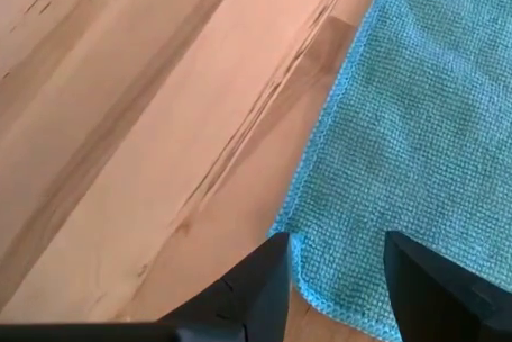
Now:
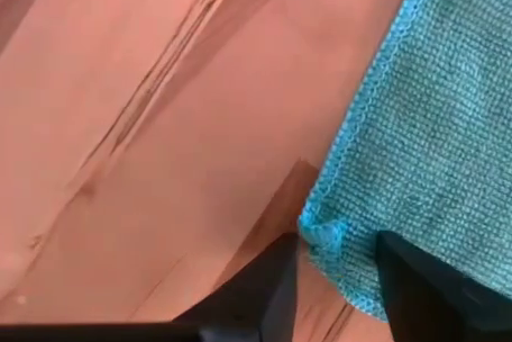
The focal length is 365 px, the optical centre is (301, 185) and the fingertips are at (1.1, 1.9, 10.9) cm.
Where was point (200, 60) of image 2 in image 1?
[270, 124]
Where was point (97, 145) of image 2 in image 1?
[194, 190]
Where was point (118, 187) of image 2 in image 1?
[208, 222]
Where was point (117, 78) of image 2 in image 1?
[210, 140]
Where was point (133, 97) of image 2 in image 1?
[221, 153]
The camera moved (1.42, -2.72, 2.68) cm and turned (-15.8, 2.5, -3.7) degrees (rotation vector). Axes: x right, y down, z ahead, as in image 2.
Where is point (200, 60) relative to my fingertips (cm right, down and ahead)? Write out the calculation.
Same point in image 1: (270, 124)
Lens distortion: small
With the camera's turn undone = (270, 124) rotated by (15.8, -2.5, 3.7) degrees = (258, 9)
Disparity in x = 258 - 200 = 58 px
Pixels from centre = 258 - 301 = -43 px
Depth = (focal length × move right - pixels from centre × move ahead) / disparity = (365 × 1.42 - (-43) × 2.68) / 58 = (518.3 - (-115.24)) / 58 = 633.54 / 58 = 10.9 cm
Right of the camera = (x - centre x) × depth / focal length = (200 - 301) × 10.9 / 365 = -3.0 cm
Down from the camera = (y - centre y) × depth / focal length = (60 - 185) × 10.9 / 365 = -3.7 cm
From the fingertips = (right, down, depth) - fingertips = (-3.0, -3.7, 10.9) - (1.1, 1.9, 10.9) = (-4.1, -5.6, 0.0) cm
Between the fingers? no
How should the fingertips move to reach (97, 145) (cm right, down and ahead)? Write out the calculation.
Same point in image 1: (194, 190)
Lens distortion: small
With the camera's turn undone = (194, 190) rotated by (15.8, -2.5, 3.7) degrees = (175, 78)
Disparity in x = 175 - 97 = 78 px
Pixels from centre = 175 - 301 = -126 px
Depth = (focal length × move right - pixels from centre × move ahead) / disparity = (365 × 1.42 - (-126) × 2.68) / 78 = (518.3 - (-337.68)) / 78 = 855.98 / 78 = 11.0 cm
Right of the camera = (x - centre x) × depth / focal length = (97 - 301) × 11.0 / 365 = -6.1 cm
Down from the camera = (y - centre y) × depth / focal length = (145 - 185) × 11.0 / 365 = -1.2 cm
From the fingertips = (right, down, depth) - fingertips = (-6.1, -1.2, 11.0) - (1.1, 1.9, 10.9) = (-7.2, -3.1, 0.1) cm
Between the fingers? no
